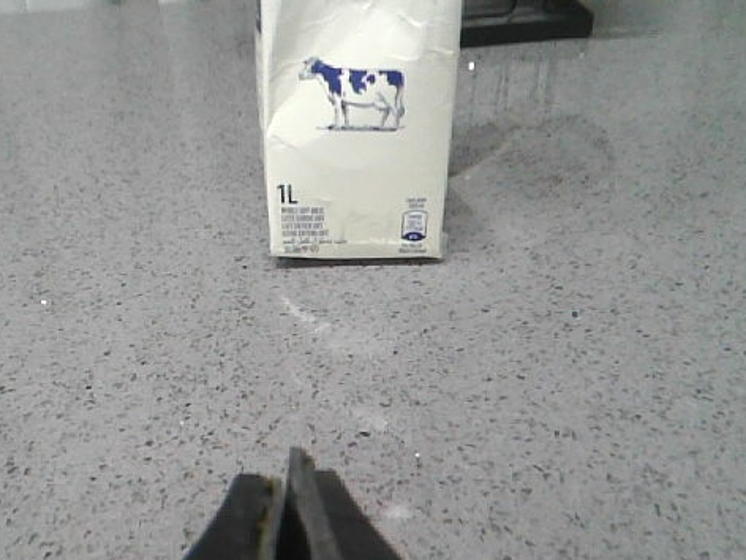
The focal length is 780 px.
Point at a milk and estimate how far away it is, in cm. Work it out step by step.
Position in the image: (356, 75)
Edge pixels: (263, 128), (449, 128)
Apparent size = 449 − 263 = 186 px
Real size ≈ 7.0 cm
Distance = focal length × real size / apparent size = 780 × 7.0 / 186 = 29.4 cm
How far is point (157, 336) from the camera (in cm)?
30.9
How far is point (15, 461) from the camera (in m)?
0.261
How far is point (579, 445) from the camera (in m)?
0.248
